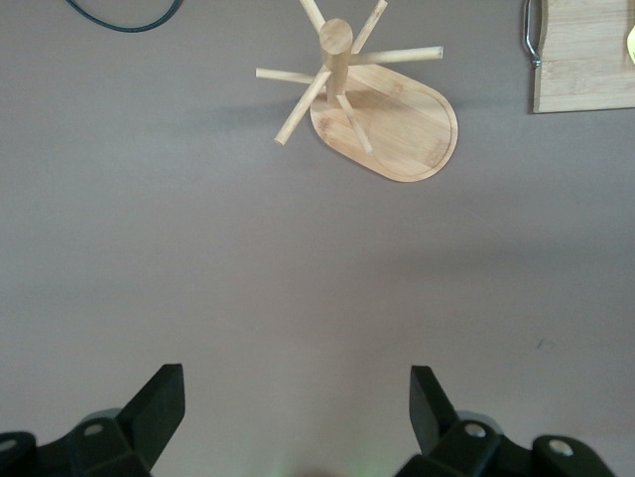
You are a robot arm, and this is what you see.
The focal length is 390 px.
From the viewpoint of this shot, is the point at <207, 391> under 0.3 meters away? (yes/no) no
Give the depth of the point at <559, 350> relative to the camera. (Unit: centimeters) 62.0
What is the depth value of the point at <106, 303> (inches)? 24.8
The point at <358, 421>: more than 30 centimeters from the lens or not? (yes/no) yes
